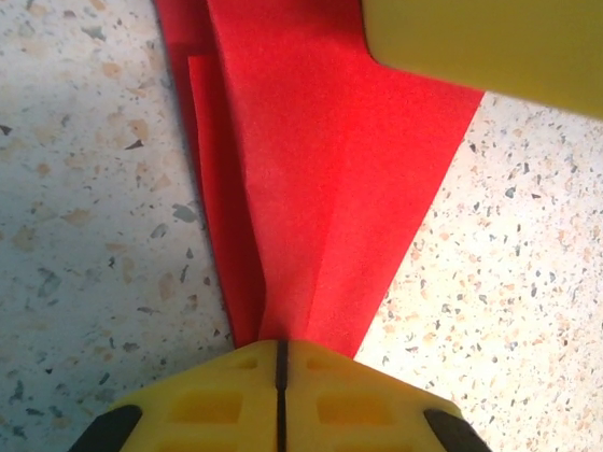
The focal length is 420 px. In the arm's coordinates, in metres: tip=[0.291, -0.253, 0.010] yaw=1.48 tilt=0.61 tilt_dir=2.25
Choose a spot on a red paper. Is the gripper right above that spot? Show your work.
Red paper: at (324, 147)
Spot straight below the gripper: (277, 359)
Gap right in the image ≈ 0.008 m
Gap up in the image ≈ 0.047 m
Image right, in the arm's axes = (cos(yaw), sin(yaw)) = (cos(1.48), sin(1.48)) = (0.091, 0.996)
Image up, in the arm's axes = (-sin(yaw), cos(yaw)) = (-0.996, 0.091)
Move = gap right · image right + gap up · image up = 0.008 · (0.091, 0.996) + 0.047 · (-0.996, 0.091) = (-0.046, 0.012) m
Goal = tip + move = (0.291, -0.253) + (-0.046, 0.012) = (0.245, -0.241) m
Distance to move = √((-0.046)² + 0.012²) = 0.048 m
Lined up (within 0.02 m)? 0.048 ≥ 0.02, so no
